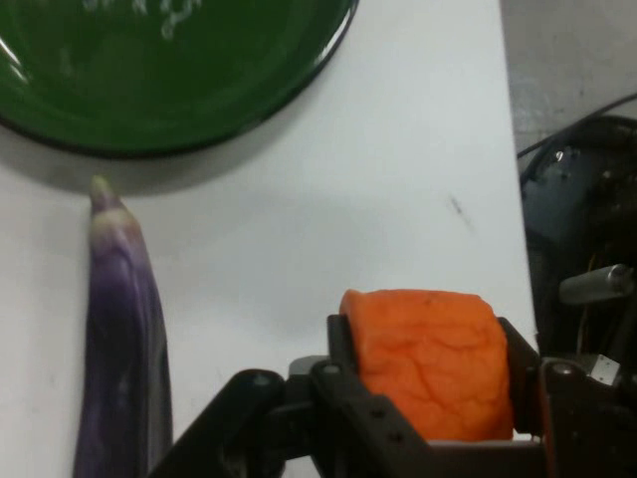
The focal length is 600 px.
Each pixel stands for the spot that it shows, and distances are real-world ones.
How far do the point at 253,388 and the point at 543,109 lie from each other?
4.037 feet

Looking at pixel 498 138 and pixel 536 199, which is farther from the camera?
pixel 536 199

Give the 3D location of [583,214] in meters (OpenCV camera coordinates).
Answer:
(0.478, -0.043, 1.096)

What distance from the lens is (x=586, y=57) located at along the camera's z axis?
4.140ft

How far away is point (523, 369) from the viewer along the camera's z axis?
0.148 meters

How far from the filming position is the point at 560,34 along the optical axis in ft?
4.156

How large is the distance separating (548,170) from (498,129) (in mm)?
852

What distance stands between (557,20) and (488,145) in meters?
1.117

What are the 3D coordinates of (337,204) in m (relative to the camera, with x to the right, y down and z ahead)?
(0.009, -0.017, 0.301)

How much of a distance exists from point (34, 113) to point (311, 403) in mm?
211

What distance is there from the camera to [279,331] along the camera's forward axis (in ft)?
0.944

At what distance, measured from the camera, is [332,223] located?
0.982ft

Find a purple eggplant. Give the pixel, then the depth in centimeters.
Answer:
[122, 329], 26.1 centimeters

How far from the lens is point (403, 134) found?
312 millimetres

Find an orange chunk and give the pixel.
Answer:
[429, 363]

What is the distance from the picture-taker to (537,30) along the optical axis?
126.3cm

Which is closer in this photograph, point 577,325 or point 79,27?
point 79,27

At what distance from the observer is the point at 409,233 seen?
0.302 meters
